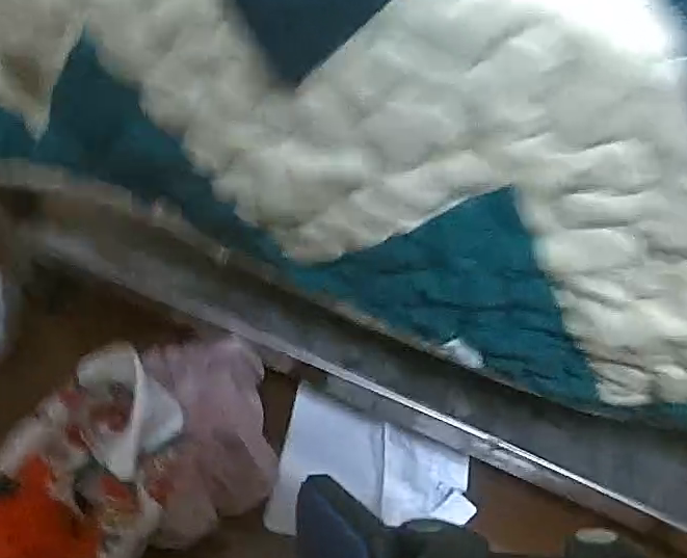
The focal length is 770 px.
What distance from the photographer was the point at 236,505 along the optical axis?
45.1 centimetres

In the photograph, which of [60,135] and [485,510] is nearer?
[60,135]

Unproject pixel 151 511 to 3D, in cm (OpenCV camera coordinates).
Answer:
(-10.1, 12.6, 39.5)

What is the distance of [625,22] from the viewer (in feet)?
0.596

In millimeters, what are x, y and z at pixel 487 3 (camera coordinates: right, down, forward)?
(40, -70, 189)

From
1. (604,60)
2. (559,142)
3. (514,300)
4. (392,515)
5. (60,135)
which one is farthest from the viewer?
(392,515)

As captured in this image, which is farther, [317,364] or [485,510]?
[485,510]

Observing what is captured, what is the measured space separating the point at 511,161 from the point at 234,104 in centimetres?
9.1

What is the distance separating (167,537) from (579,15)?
35.6cm

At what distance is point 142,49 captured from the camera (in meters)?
0.241

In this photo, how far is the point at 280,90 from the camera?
236mm

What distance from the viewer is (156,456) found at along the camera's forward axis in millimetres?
403

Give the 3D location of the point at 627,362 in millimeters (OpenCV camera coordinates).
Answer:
(105, 29, 269)

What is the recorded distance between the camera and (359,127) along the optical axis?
0.772ft

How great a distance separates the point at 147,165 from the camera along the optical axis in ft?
0.994

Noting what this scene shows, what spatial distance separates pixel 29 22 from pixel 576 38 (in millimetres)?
183

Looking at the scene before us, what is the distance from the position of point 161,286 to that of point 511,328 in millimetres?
236

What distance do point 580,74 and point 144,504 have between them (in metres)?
0.314

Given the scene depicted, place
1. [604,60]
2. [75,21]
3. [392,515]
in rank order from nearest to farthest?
[604,60] < [75,21] < [392,515]

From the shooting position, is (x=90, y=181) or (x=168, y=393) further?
(x=168, y=393)

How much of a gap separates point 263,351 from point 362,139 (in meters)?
0.235

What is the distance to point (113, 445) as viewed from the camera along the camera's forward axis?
0.417 m

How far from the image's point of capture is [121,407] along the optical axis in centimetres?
41.2
